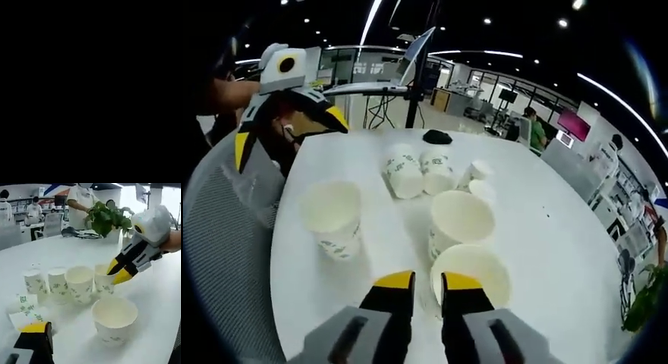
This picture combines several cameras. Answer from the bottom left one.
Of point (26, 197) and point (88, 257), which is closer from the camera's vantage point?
point (88, 257)

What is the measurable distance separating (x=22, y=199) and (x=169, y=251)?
564.8cm

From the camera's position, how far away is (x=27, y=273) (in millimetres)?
308

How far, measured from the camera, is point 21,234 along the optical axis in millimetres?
2431

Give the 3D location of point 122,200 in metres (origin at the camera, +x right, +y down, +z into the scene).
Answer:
(1.420, -3.533, 5.174)

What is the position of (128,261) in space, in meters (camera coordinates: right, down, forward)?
(0.093, -0.029, 0.290)

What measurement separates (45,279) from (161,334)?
1.344 feet

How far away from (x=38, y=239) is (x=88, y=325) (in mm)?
2536

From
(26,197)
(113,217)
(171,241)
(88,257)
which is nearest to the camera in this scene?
(171,241)

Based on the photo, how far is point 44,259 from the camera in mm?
645

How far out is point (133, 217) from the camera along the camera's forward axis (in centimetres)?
23.2

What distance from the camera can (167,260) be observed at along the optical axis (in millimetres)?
576

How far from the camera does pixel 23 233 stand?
8.039 ft

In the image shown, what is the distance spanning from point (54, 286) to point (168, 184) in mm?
6239

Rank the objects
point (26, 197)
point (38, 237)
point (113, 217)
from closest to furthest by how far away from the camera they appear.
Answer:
point (113, 217), point (38, 237), point (26, 197)

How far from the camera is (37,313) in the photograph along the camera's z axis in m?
0.219

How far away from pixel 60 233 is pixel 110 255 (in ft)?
7.076

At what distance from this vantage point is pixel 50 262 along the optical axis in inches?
23.65

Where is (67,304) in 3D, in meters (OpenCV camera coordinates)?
(-0.064, 0.085, 0.329)

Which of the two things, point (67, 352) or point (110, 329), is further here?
point (67, 352)

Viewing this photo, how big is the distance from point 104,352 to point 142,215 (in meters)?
0.280

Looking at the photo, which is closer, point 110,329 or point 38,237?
point 110,329

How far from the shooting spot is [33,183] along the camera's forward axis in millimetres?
4053
